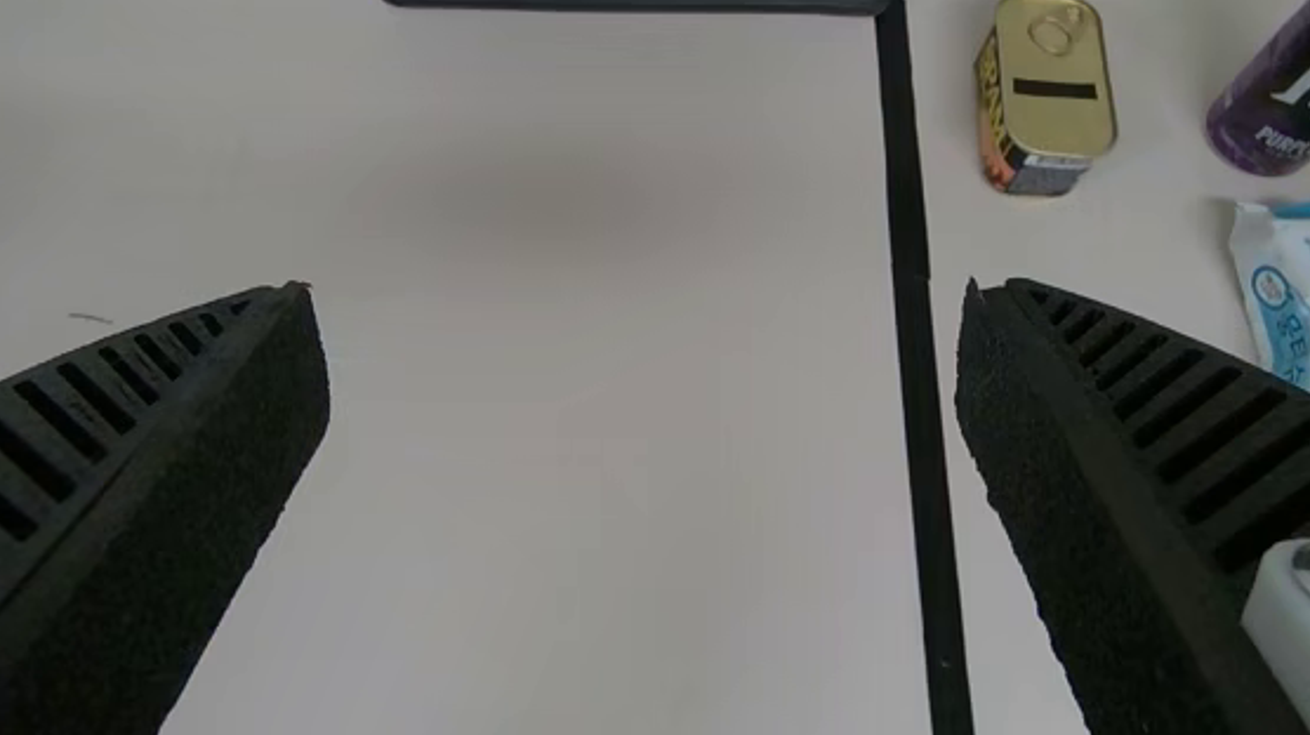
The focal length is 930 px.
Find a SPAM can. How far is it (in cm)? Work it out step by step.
Location: (1044, 74)
Edges: (980, 96), (1109, 89)
Apparent size = √((1109 − 980)² + (96 − 89)²) = 129 px
True size ≈ 6.3 cm
Distance from the camera = focal length × true size / apparent size = 930 × 6.3 / 129 = 45.4 cm
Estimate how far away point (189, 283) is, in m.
0.462
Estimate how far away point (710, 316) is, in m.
0.460
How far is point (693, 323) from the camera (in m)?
0.458
